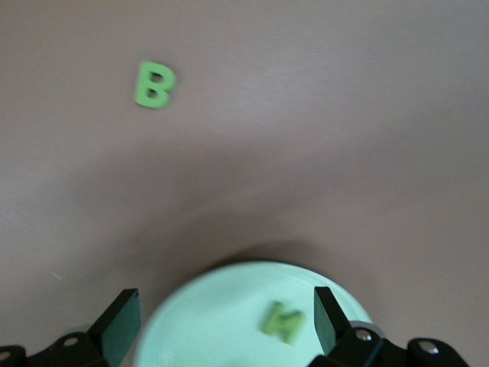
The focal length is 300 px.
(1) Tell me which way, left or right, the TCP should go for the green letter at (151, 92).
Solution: left
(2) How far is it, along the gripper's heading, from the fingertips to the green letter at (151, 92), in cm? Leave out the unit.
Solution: 7.2
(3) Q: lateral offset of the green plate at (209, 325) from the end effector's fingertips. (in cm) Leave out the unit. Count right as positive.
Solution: -2.0
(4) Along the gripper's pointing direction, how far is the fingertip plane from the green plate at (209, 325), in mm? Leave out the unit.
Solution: 82
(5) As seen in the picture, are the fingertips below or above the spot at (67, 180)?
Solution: below
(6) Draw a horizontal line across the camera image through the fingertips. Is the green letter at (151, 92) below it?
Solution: no
